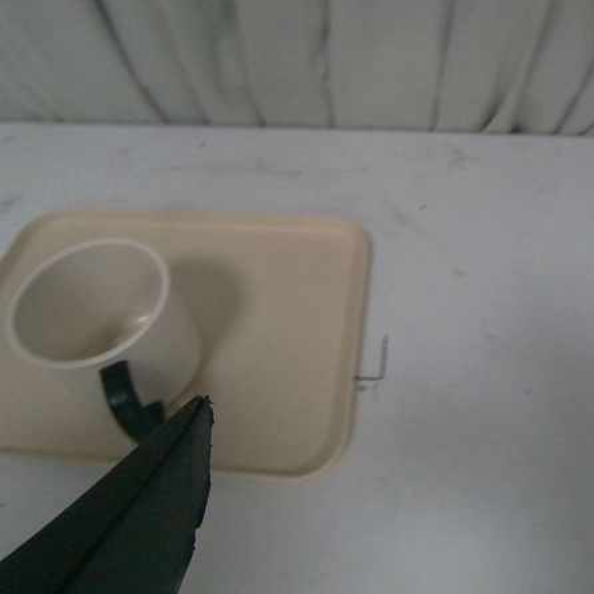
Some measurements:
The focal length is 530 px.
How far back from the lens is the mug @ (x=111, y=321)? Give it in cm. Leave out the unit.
39.8
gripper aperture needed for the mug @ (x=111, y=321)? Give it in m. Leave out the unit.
0.118
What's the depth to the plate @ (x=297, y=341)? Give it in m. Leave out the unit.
0.394
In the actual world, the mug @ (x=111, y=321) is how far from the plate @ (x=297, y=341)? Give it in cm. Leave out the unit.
14.2
